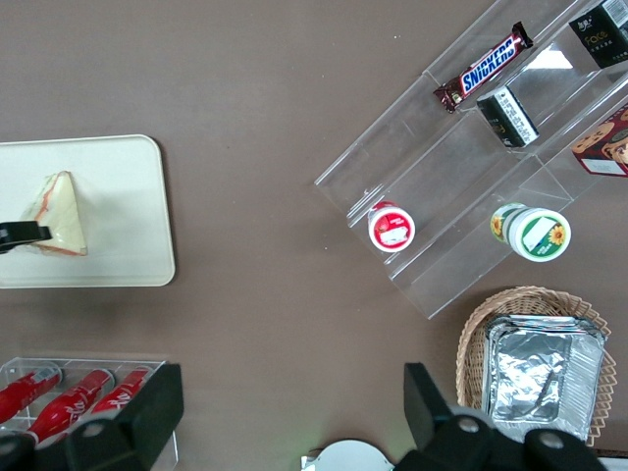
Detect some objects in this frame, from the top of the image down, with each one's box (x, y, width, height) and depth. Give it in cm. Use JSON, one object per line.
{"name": "clear acrylic shelf", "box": [316, 0, 312, 317], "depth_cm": 59.3}
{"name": "chocolate bar", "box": [434, 22, 99, 91], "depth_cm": 49.6}
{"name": "small black box", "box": [477, 86, 62, 61], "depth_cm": 41.5}
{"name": "white rectangular tray", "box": [0, 134, 175, 154], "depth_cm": 63.3}
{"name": "white plastic cup", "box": [368, 201, 47, 52], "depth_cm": 42.3}
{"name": "white plastic cup", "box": [491, 203, 80, 59], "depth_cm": 36.7}
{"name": "woven wicker basket", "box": [456, 287, 160, 159], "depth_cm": 61.9}

